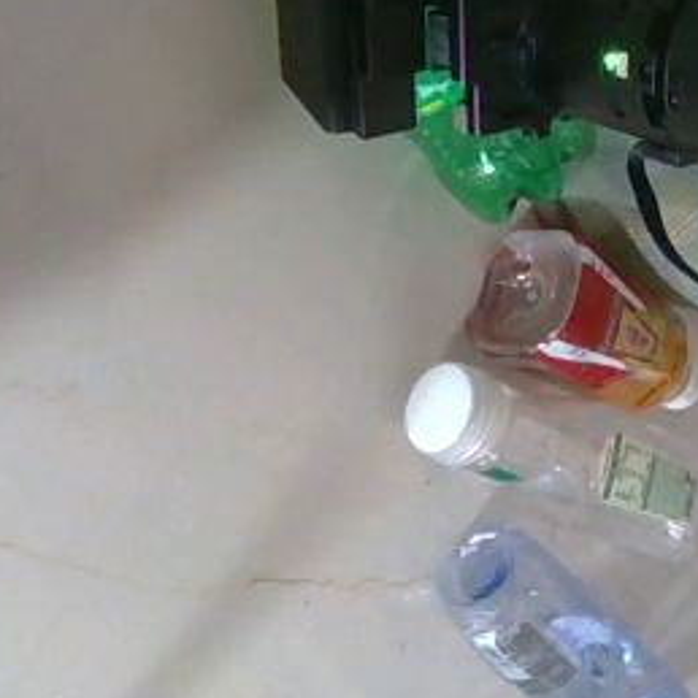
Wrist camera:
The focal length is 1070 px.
Question: The white-capped bottle located at (599, 461) stays where it is. Does the green bottle located at (496, 171) need to move up or down in the image to get there?
Answer: Down

Question: So the gripper opens to 6 cm. Is the white-capped bottle located at (599, 461) narrow enough for it? (yes/no)
Answer: Yes

Question: How do I get the translucent whitish plastic bottle located at (526, 612) to the location of the green bottle located at (496, 171)? Answer in camera directions: left/right, up/down, forward/back. [centimetres]
Answer: Left: 1.2 cm, up: 17.9 cm, forward: 0.2 cm

